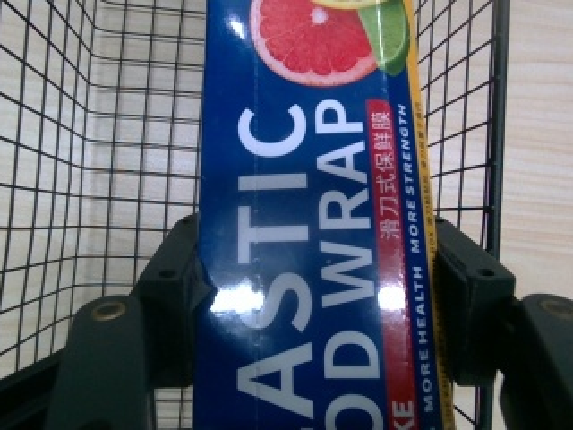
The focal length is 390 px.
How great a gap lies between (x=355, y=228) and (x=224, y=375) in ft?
0.128

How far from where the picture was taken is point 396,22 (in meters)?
0.090

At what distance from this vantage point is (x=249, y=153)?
0.274 feet

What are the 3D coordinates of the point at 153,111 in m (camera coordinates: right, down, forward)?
(-0.062, -0.048, 0.179)

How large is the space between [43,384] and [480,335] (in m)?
0.078

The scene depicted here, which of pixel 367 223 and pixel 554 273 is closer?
pixel 367 223

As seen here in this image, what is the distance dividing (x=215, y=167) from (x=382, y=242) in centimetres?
3.8

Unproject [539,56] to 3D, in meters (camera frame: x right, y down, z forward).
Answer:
(0.136, -0.085, 0.213)

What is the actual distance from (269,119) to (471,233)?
0.523 ft

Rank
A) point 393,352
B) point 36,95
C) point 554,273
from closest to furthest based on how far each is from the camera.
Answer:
point 393,352, point 36,95, point 554,273

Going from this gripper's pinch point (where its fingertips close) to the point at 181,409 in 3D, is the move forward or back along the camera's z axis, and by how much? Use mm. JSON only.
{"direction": "forward", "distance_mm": 67}

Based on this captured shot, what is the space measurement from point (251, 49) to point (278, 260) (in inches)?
1.88

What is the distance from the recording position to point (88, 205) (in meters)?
0.174

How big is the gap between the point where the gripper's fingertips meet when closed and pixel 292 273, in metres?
0.036

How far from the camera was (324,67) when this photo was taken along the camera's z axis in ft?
0.287

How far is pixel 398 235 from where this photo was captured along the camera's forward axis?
8.0 cm

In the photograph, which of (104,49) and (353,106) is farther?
(104,49)

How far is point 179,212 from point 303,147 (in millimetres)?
111

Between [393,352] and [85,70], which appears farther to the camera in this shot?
[85,70]

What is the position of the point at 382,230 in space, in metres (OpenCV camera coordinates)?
(0.020, 0.003, 0.081)

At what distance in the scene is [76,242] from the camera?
0.172 meters

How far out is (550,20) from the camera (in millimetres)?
214

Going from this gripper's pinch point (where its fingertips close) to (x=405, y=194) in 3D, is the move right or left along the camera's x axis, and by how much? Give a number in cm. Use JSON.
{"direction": "right", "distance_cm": 2.0}

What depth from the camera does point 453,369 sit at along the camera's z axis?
79mm

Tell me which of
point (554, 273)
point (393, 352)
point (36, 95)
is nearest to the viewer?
point (393, 352)

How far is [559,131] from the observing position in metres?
0.214

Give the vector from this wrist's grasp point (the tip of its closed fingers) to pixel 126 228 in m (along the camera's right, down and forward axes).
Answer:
(-0.079, -0.001, 0.062)
